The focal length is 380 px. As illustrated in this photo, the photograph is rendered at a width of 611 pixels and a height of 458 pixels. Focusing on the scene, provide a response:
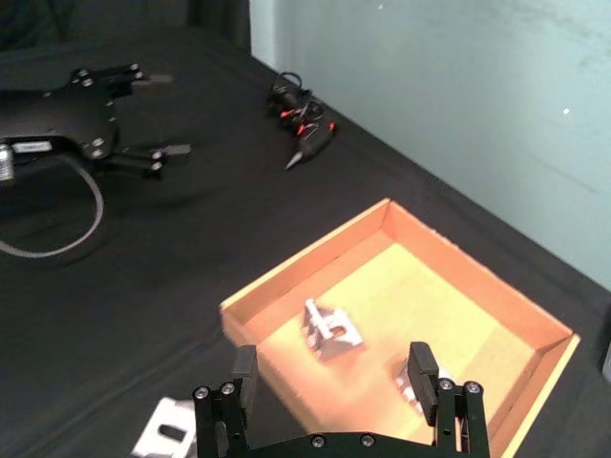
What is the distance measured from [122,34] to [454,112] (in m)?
0.626

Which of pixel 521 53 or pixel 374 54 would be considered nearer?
pixel 521 53

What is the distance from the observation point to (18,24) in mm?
662

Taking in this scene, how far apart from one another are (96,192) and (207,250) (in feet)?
0.354

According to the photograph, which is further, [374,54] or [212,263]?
[374,54]

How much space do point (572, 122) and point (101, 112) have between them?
2.119 feet

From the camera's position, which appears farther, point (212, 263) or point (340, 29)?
point (340, 29)

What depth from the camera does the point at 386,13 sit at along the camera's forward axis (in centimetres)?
74.4

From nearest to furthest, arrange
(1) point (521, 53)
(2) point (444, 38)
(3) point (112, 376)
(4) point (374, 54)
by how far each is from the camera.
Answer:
(3) point (112, 376), (1) point (521, 53), (2) point (444, 38), (4) point (374, 54)

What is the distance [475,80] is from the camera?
66.5 cm

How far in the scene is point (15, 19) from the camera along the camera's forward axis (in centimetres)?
65.6

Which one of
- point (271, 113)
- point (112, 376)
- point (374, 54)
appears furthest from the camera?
point (374, 54)

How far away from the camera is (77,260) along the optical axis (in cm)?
33.1

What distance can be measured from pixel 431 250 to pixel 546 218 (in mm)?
438

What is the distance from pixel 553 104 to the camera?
1.929 feet

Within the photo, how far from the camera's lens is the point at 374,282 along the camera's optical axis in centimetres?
35.5

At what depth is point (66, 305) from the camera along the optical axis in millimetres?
301

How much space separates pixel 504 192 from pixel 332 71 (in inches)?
19.32

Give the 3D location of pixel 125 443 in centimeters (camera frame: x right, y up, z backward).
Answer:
(-11.6, -13.8, -24.1)

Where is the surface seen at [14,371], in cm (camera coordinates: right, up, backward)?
(-20.4, -10.0, -26.3)

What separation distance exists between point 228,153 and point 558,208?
22.40 inches

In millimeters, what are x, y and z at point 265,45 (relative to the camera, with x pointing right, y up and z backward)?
(-107, 508, -1028)

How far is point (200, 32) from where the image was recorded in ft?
2.313
